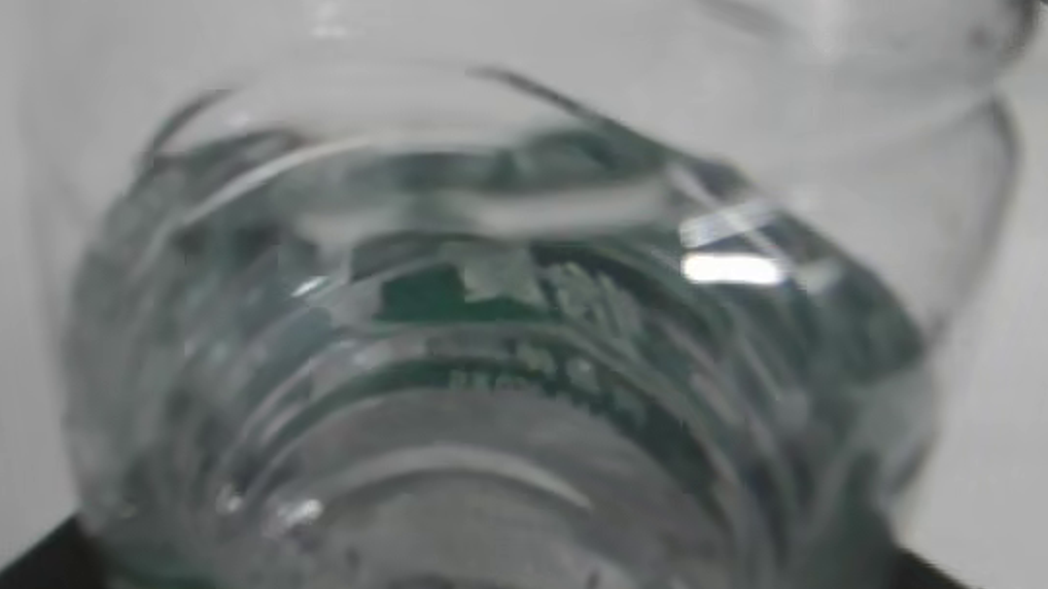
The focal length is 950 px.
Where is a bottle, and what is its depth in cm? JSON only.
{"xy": [469, 102], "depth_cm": 30.8}
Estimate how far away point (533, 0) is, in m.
0.389
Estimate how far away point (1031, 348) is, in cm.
23.1
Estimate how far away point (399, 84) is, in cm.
31.3
